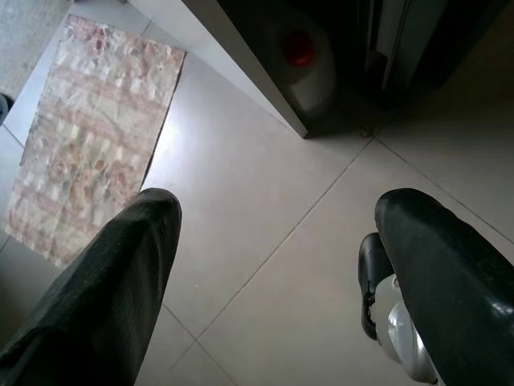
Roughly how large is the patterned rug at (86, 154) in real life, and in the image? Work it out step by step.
Actual size ≈ 62.8 cm
Edges: (50, 260), (128, 34)
Size in pixels = √((128 - 50)² + (260 - 34)²) = 239 px
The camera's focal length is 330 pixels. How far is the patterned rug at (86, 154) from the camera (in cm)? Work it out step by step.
Distance from the camera = focal length × actual size / size in pixels = 330 × 62.8 / 239 = 86.7 cm
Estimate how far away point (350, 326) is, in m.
0.630
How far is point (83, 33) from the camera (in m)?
0.854
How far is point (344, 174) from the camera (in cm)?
63.4
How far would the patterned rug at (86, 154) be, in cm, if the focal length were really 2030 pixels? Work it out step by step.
Distance from the camera = focal length × actual size / size in pixels = 2030 × 62.8 / 239 = 533.4 cm
